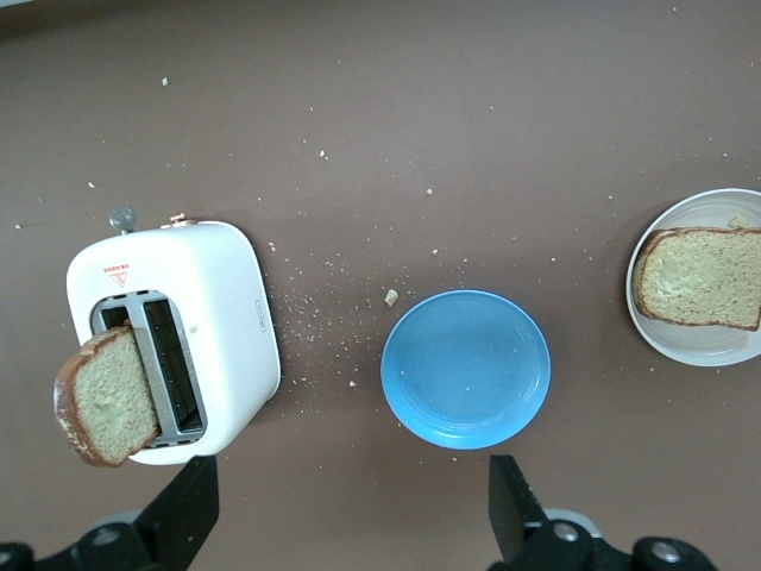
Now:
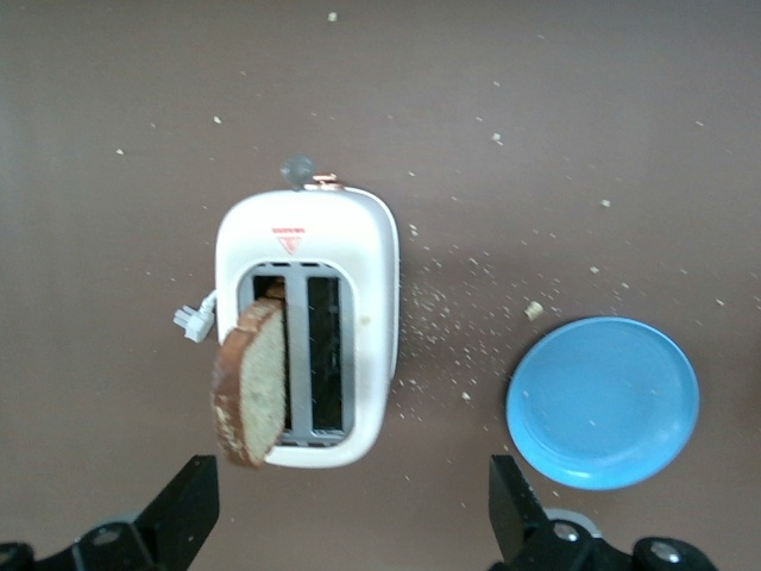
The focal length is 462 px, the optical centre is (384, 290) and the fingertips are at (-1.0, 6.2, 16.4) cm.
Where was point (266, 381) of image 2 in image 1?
[116, 394]
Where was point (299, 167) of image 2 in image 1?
[123, 215]
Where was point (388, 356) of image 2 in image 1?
[229, 357]
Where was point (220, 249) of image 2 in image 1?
[69, 293]
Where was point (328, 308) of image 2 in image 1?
[170, 325]
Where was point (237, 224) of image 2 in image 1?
[77, 270]
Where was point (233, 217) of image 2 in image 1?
[74, 265]
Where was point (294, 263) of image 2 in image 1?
[129, 293]
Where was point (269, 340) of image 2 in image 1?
[114, 360]
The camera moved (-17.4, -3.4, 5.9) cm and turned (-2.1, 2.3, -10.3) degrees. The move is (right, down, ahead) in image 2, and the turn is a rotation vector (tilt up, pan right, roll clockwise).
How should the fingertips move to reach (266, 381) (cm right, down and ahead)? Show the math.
Match in image 1: (116, 394)
Lens distortion: small
With the camera's turn undone = (116, 394) rotated by (2.1, -2.3, 10.3) degrees = (79, 327)
Parallax in x = 79 - 266 = -187 px
Pixels from centre = 79 - 384 = -305 px
Depth = (focal length * move right - pixels from centre * move ahead) / parallax = (462 * (-17.4) - (-305) * 5.9) / (-187) = (-8038.8 - (-1799.5)) / (-187) = -6239.3 / (-187) = 33.4 cm
Right of the camera = (x - centre x) * depth / focal length = (266 - 384) * 33.4 / 462 = -8.5 cm
Down from the camera = (y - centre y) * depth / focal length = (381 - 290) * 33.4 / 462 = 6.6 cm
From the fingertips = (right, down, depth) - fingertips = (-8.5, 6.6, 33.4) - (-1.0, 6.2, 16.4) = (-7.5, 0.4, 17.0) cm
Between the fingers? no
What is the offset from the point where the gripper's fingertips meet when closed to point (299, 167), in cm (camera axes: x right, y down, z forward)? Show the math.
Match in image 1: (123, 215)
Lens distortion: small
With the camera's turn undone = (123, 215) rotated by (2.1, -2.3, 10.3) degrees = (116, 147)
Parallax in x = 116 - 299 = -183 px
Pixels from centre = 116 - 384 = -268 px
Depth = (focal length * move right - pixels from centre * move ahead) / parallax = (462 * (-17.4) - (-268) * 5.9) / (-183) = (-8038.8 - (-1581.2)) / (-183) = -6457.6 / (-183) = 35.3 cm
Right of the camera = (x - centre x) * depth / focal length = (299 - 384) * 35.3 / 462 = -6.5 cm
Down from the camera = (y - centre y) * depth / focal length = (167 - 290) * 35.3 / 462 = -9.4 cm
From the fingertips = (right, down, depth) - fingertips = (-6.5, -9.4, 35.3) - (-1.0, 6.2, 16.4) = (-5.5, -15.6, 18.9) cm
Between the fingers? no
